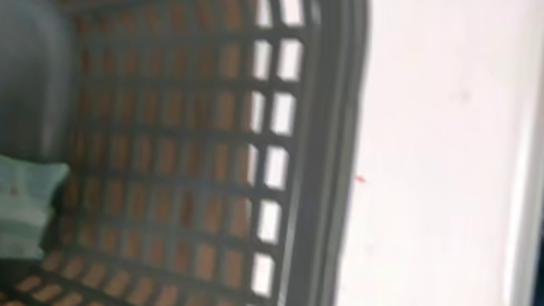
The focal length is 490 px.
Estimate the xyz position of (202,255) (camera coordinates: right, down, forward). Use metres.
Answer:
(-0.048, 0.072, 0.343)

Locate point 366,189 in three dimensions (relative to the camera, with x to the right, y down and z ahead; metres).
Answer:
(0.120, 0.046, 0.610)

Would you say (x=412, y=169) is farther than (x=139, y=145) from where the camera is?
Yes

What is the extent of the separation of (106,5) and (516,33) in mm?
418

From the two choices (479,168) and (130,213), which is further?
(479,168)

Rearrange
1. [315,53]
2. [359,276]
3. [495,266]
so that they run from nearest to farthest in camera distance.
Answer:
[315,53] < [495,266] < [359,276]

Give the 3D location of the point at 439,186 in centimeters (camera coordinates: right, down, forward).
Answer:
(19.8, 3.9, 56.7)

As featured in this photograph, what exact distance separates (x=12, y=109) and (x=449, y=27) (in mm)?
454

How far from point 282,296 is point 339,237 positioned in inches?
2.09

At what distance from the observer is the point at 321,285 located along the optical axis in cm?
30.4

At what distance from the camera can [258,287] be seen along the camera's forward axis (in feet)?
1.048

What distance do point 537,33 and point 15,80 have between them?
1.662 feet

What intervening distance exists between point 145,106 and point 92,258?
0.124 m

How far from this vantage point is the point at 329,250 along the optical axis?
305 mm

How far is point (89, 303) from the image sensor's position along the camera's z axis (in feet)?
1.142

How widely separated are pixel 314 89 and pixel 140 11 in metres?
0.152

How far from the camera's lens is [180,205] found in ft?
1.174

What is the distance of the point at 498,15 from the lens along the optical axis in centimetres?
54.2

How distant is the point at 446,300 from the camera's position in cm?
55.6

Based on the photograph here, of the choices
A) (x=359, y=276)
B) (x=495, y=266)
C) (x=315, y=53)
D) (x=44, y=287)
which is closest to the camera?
(x=315, y=53)

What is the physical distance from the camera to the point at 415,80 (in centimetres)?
58.5

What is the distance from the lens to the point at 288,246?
31.4cm
